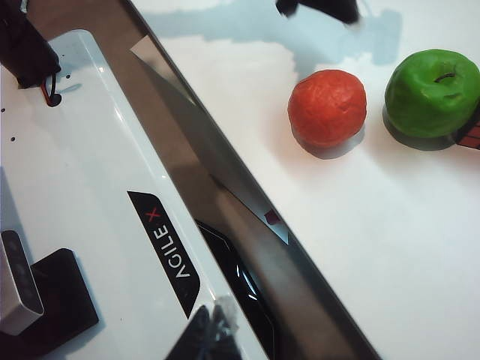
Does the TCP fall short of the orange after 0.09 meters along its heading? Return a boolean.
Answer: true
Is the orange right of the gripper or left of it?
Answer: Relative to the gripper, the orange is on the right.
